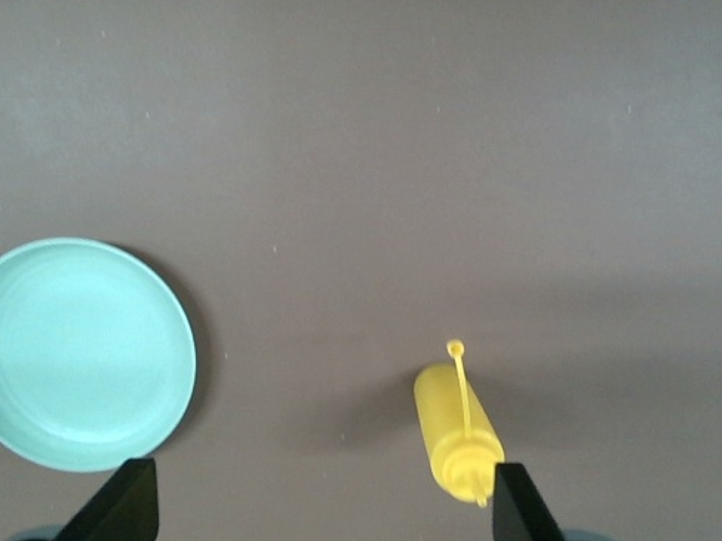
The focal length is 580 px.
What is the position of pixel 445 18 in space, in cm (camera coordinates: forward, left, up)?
(45.6, -6.8, 20.2)

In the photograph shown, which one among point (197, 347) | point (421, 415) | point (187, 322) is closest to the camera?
point (421, 415)

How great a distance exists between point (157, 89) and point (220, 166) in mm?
79

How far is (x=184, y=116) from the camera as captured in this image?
1.539 ft

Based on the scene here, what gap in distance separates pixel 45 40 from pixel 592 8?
0.442m

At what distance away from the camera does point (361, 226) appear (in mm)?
482

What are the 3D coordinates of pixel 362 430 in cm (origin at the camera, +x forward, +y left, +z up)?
(51.1, -0.1, -14.2)

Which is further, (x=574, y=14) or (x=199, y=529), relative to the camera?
(x=199, y=529)

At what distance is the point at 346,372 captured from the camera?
1.648 feet

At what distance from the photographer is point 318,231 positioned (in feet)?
1.586

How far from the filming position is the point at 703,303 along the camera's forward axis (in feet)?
1.617

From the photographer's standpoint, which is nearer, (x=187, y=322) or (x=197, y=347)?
(x=187, y=322)

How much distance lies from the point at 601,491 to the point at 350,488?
0.750 feet

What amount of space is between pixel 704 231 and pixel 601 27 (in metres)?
0.194

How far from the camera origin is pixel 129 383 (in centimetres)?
49.8

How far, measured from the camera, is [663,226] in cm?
48.2

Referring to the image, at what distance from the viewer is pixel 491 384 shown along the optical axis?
0.504 meters

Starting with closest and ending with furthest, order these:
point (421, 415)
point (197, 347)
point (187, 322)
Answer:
point (421, 415) < point (187, 322) < point (197, 347)

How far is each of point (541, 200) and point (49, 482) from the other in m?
0.502

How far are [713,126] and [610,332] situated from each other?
192 millimetres

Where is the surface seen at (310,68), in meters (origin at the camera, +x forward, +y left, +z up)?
(0.463, 0.041, 0.163)

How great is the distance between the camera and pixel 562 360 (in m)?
0.500
